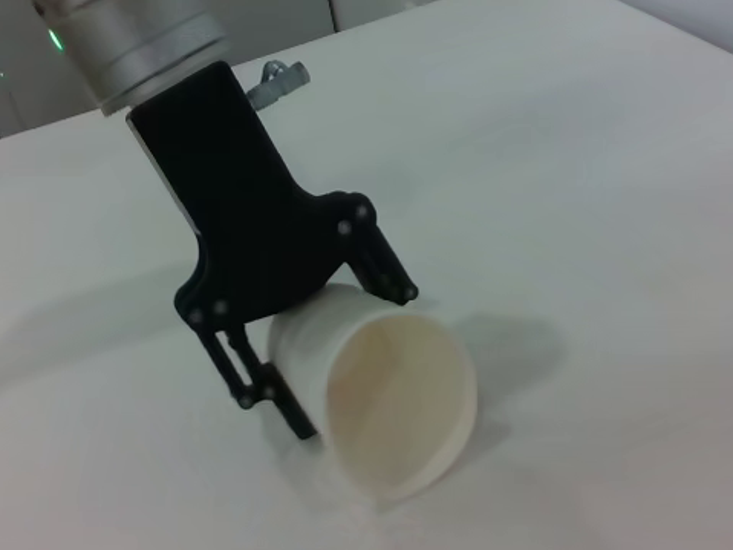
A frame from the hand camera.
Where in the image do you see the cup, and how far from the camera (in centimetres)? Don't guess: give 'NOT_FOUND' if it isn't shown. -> (397,406), 38.9cm
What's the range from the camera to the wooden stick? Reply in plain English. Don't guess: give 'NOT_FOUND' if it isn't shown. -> NOT_FOUND
